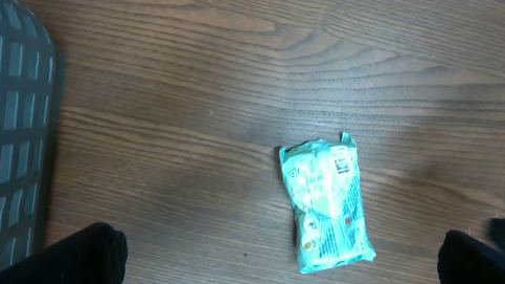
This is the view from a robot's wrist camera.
[request] Please say whether the grey slatted basket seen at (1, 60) lies to the right of the robot's hand.
[reply] no
[request] Is the pale green packet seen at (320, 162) found on the right side of the jaws from the camera's view?
[reply] yes
[request] Camera view: the printed black barcode left or right of the gripper?
[reply] right
[request] Going by the picture from the wrist, should the gripper shift up or shift down to point at the grey slatted basket?
[reply] up
[request] how far in front of the tool tip is the pale green packet, along the approach
[centimeters] Write numbers in words.
[reply] twenty centimetres
